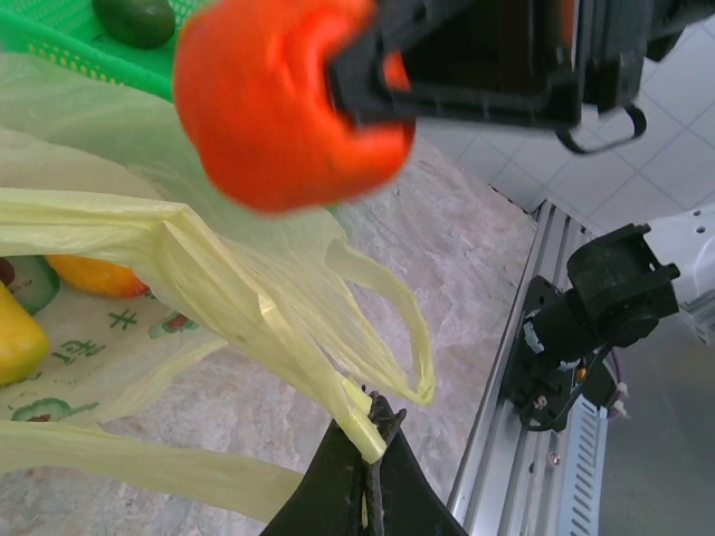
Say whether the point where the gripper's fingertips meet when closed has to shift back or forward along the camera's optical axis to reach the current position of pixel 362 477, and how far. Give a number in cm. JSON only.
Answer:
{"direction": "back", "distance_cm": 2.7}

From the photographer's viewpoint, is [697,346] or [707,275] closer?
[707,275]

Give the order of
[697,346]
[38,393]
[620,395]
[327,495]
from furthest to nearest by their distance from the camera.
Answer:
[697,346], [620,395], [38,393], [327,495]

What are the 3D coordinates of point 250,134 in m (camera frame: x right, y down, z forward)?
(-0.028, -0.037, 0.118)

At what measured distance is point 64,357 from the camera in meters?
0.26

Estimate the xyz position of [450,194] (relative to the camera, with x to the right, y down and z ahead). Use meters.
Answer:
(0.127, -0.101, 0.588)

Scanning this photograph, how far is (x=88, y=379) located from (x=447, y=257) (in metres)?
0.37

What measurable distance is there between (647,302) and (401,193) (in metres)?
0.28

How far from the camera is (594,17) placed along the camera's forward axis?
0.406ft

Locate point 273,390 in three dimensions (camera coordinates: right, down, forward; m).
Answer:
(-0.060, 0.087, 0.317)

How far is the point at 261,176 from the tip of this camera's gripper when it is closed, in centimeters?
7.4

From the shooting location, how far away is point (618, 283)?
14.46 inches

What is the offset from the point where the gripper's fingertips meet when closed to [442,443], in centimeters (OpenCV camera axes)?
(6.8, 10.6, 25.4)

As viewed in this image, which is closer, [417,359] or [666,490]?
[417,359]

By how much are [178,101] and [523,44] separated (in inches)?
4.04

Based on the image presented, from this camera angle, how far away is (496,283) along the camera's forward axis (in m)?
0.51

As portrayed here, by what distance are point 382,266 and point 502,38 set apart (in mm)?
283

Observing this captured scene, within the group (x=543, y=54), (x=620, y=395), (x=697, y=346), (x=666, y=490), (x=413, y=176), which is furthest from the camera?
(x=697, y=346)

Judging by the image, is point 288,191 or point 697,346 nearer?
point 288,191

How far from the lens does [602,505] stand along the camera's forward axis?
0.38 m

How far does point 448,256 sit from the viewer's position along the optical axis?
0.50 meters

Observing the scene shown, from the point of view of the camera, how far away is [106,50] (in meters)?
0.46

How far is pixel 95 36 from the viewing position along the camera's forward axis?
0.47m

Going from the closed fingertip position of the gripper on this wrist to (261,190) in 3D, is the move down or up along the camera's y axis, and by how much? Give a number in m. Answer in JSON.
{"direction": "up", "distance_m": 0.057}

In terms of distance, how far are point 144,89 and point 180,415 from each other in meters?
0.24

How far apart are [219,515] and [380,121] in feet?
0.81

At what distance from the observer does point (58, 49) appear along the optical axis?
307 mm
